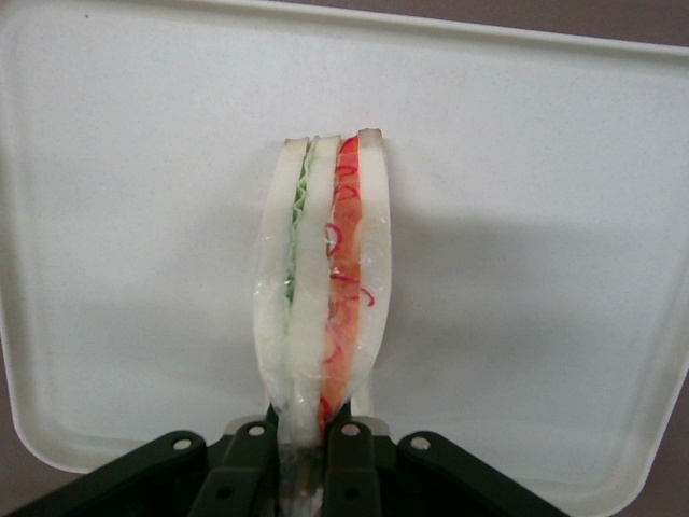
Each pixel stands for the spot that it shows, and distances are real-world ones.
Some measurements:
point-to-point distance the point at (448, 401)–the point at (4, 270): 25.9 cm
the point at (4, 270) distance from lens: 22.6 cm
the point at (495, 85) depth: 19.8 cm
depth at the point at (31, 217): 22.2 cm
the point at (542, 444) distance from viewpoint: 25.5 cm
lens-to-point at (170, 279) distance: 23.0 cm
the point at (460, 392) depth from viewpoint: 24.6 cm
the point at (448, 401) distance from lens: 24.7 cm
